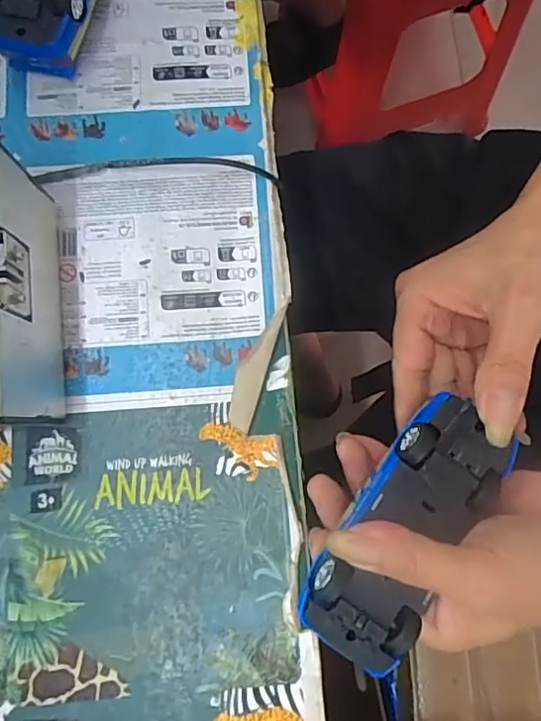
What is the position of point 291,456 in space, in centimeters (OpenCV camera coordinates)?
(1.1, 5.0, 30.4)

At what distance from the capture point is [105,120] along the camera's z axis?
0.324 m

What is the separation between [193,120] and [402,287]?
0.159 meters

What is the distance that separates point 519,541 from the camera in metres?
0.247

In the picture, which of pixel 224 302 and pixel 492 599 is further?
pixel 224 302

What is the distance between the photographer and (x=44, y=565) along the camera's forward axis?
295mm

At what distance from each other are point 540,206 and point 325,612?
0.739 ft

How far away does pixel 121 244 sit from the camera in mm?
315

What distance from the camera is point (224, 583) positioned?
0.967 feet

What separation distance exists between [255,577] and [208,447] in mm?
70

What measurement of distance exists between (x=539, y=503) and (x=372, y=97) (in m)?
0.809

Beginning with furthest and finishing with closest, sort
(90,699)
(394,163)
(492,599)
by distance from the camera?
(394,163) → (90,699) → (492,599)

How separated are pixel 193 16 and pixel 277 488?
28.6 centimetres

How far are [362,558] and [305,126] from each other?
98.9cm

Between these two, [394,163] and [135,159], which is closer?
[135,159]

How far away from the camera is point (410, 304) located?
0.295m

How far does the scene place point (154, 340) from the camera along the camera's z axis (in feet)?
1.016

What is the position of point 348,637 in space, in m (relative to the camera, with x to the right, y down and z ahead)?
(0.035, 0.123, 0.260)

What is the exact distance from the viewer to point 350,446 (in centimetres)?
29.4

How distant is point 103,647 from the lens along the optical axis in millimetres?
291

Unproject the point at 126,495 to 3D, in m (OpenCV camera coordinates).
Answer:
(-0.076, 0.070, 0.299)

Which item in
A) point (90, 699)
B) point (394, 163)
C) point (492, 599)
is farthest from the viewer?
point (394, 163)
